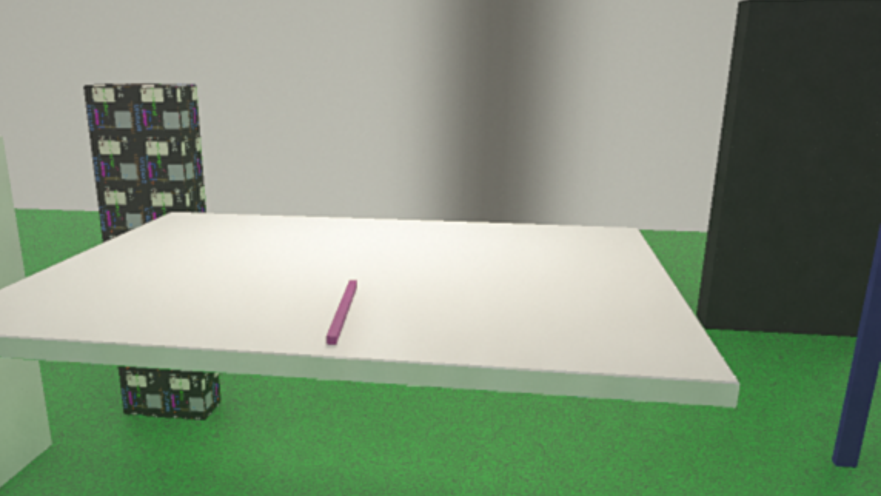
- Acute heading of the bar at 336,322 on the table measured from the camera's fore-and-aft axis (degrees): 0
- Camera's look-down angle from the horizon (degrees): 14
